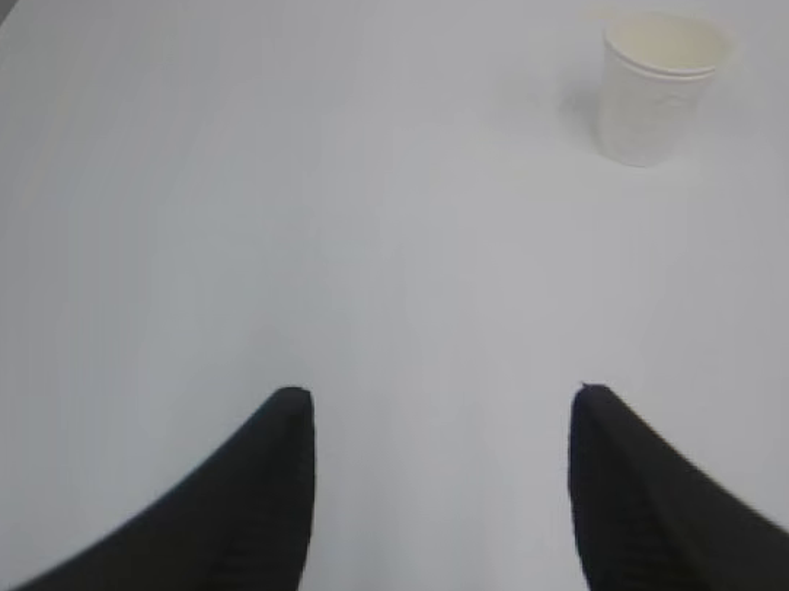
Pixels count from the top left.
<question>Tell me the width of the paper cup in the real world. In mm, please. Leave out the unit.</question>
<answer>60</answer>
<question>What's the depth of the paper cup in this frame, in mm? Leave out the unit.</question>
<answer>450</answer>
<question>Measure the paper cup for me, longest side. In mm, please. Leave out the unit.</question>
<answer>94</answer>
